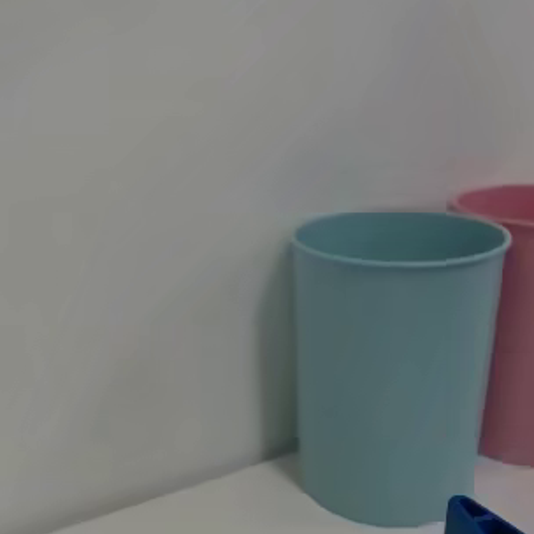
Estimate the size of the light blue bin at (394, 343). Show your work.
True size ≈ 26.3 cm
Edge pixels: (402, 211), (402, 526)
Size in the image = 526 − 211 = 315 px
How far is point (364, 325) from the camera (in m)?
0.490
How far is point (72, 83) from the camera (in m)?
0.476
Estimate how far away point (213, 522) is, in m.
0.580
